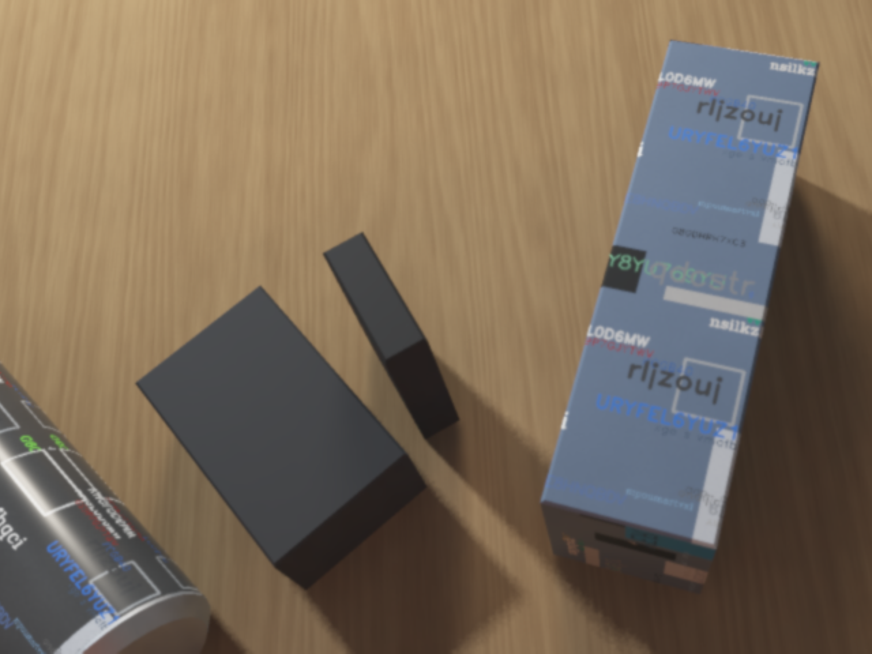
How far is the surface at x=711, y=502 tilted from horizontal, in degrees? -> 0°
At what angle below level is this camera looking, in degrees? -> 64°
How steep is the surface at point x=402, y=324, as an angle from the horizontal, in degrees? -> 0°
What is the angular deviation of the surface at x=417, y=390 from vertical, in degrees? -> 0°
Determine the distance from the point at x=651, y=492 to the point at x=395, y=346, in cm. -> 7.0 cm
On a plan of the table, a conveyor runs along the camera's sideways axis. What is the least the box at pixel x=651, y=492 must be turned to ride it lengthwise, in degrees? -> 72°
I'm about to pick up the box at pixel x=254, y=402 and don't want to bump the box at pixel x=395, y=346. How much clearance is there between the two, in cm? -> 0.8 cm
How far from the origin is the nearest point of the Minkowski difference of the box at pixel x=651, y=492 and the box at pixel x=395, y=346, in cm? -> 3.6 cm
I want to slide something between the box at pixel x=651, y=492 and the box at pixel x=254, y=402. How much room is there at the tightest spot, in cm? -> 3.9 cm
